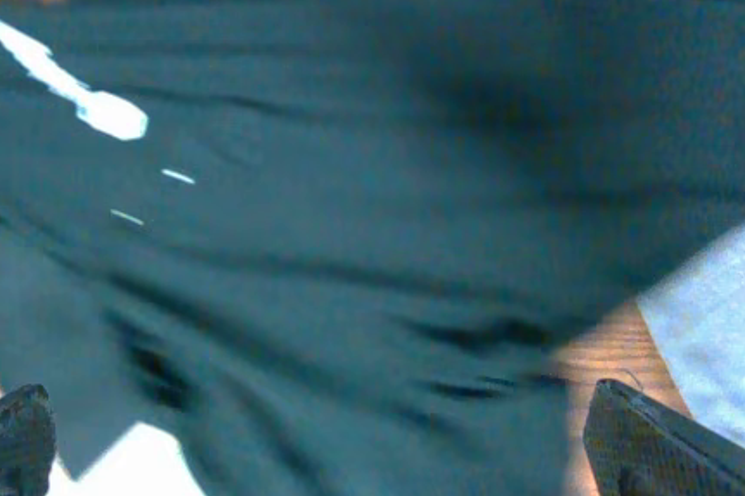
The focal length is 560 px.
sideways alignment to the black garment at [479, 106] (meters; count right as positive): +0.102
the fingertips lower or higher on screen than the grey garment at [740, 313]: lower
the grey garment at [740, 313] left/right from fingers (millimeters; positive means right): +244
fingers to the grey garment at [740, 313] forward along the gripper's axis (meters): 0.200
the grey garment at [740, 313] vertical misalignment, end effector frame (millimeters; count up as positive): -109
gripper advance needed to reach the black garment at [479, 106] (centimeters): 28.1
